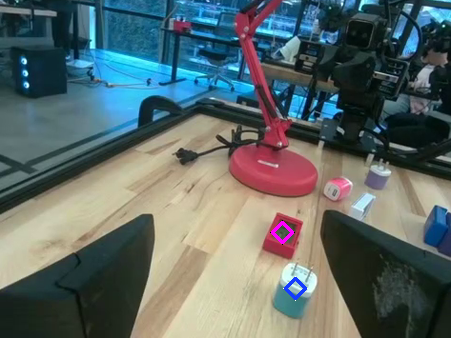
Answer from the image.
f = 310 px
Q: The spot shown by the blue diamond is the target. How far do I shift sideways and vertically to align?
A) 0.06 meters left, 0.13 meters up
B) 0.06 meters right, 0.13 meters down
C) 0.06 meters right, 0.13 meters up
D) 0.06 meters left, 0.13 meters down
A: B
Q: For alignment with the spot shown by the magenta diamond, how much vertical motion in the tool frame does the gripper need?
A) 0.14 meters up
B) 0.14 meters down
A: B
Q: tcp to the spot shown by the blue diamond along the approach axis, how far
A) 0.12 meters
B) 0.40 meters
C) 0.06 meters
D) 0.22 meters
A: A
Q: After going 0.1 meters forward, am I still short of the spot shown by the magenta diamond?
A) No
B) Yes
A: B
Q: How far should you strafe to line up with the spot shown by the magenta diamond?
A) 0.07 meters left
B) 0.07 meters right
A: B
